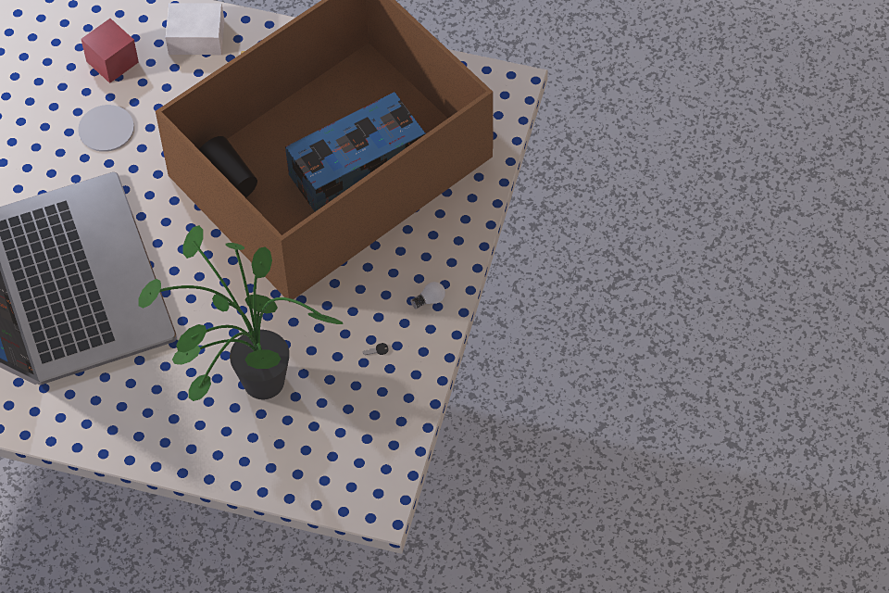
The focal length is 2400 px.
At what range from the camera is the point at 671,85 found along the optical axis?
14.929 ft

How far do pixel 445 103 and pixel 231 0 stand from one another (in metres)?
1.09

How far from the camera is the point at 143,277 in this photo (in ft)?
11.72

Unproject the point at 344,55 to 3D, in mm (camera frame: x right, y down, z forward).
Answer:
(-158, -380, 3780)

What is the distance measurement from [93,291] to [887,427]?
1444 mm

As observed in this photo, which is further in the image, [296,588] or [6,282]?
[296,588]

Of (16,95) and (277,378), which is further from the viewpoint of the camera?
(16,95)

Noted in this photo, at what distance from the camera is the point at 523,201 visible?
14.498 ft

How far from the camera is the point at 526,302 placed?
169.55 inches

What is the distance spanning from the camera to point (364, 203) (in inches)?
138.18

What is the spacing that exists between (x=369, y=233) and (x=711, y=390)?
88.8 cm

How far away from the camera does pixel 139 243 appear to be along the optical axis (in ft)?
11.83

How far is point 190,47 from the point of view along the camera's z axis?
3.79m

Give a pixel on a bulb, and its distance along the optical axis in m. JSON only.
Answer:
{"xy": [429, 295], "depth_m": 3.533}

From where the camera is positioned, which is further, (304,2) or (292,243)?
(304,2)

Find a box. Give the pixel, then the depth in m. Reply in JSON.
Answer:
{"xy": [194, 29], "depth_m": 3.770}

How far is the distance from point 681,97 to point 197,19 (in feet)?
3.71

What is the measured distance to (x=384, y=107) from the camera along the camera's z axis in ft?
11.96

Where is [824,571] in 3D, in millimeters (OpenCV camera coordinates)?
(639, 461, 4026)
